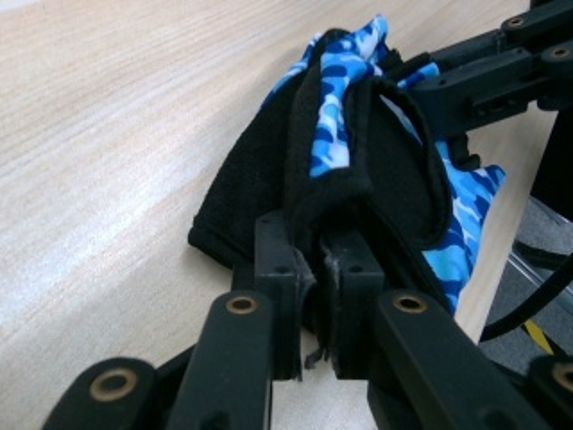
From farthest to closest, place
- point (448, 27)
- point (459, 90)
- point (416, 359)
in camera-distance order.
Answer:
point (448, 27) → point (459, 90) → point (416, 359)

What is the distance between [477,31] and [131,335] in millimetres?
275

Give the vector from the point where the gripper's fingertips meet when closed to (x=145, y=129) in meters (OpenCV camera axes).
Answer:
(-0.050, -0.035, 0.008)

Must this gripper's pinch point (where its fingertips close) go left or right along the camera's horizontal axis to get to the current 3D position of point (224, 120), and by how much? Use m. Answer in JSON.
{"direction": "left", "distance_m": 0.027}

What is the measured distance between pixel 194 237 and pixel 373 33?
0.096m

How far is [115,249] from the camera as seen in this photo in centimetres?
10.2

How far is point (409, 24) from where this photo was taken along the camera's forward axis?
225mm

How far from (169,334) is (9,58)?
9.6 cm

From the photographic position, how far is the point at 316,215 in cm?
7.9

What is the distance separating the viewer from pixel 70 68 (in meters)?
0.120

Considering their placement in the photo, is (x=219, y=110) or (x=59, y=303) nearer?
(x=59, y=303)

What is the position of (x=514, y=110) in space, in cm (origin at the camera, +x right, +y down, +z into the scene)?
(8.1, -3.7, 14.1)

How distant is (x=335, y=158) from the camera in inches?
3.15

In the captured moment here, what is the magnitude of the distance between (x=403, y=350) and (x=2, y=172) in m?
0.105

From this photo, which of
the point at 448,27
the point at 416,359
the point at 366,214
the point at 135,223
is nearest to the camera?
the point at 416,359

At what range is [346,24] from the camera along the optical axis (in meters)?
0.198

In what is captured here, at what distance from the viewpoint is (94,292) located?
0.095 m

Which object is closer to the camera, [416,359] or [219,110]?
[416,359]

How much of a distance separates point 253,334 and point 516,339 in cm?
113.7

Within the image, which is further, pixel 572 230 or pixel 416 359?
pixel 572 230

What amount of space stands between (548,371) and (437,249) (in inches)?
2.34

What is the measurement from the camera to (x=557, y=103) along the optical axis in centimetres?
13.2

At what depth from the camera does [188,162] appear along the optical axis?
4.87 inches

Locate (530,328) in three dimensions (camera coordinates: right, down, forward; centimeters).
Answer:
(62.9, 29.3, 102.1)

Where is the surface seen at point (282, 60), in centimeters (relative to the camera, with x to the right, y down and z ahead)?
(-0.2, -6.6, 16.5)

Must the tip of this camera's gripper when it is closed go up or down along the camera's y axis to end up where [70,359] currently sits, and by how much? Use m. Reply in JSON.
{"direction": "down", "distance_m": 0.026}

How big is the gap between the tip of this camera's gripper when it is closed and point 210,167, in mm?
40
